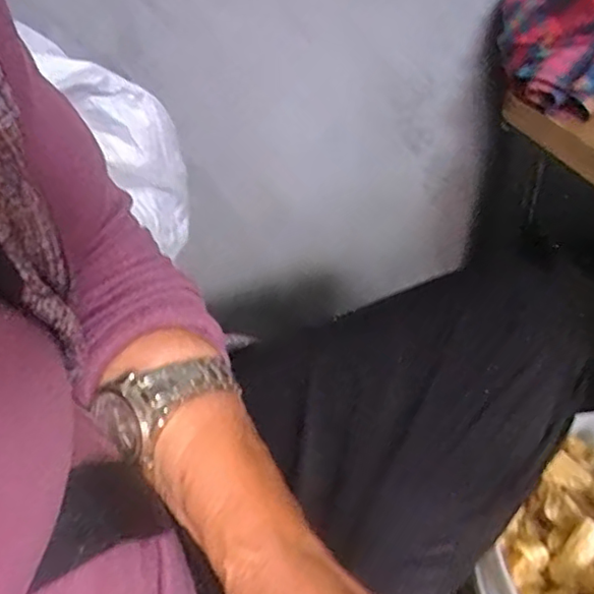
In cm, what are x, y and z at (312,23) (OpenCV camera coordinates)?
(1.7, -28.7, 65.8)

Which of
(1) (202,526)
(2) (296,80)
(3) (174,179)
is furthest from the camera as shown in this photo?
(2) (296,80)

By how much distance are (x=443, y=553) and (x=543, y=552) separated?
0.243ft

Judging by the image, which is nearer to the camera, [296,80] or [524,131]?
[524,131]

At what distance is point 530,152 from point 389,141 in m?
0.167

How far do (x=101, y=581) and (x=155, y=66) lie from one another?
1.829 feet

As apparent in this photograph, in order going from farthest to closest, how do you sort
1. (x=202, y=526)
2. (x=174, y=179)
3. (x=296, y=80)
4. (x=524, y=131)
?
(x=296, y=80) → (x=524, y=131) → (x=174, y=179) → (x=202, y=526)

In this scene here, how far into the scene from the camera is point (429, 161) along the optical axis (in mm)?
704

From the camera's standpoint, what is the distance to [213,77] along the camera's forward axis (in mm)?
669

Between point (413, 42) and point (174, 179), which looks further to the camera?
point (413, 42)

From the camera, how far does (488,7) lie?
24.05 inches

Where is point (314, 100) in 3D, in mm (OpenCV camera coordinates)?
(21, -218, 694)

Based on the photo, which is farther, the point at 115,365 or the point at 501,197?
the point at 501,197

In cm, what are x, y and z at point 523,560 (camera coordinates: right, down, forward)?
(15.6, 18.2, 42.1)

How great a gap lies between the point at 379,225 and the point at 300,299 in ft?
0.424

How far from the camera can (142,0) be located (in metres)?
0.600

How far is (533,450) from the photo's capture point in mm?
394

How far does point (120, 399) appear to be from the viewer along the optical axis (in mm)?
284

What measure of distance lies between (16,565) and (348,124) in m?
0.605

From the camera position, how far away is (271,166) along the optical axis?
0.724m

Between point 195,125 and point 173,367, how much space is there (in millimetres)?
463

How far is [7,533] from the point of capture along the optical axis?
17.5cm

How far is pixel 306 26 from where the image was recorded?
659 mm
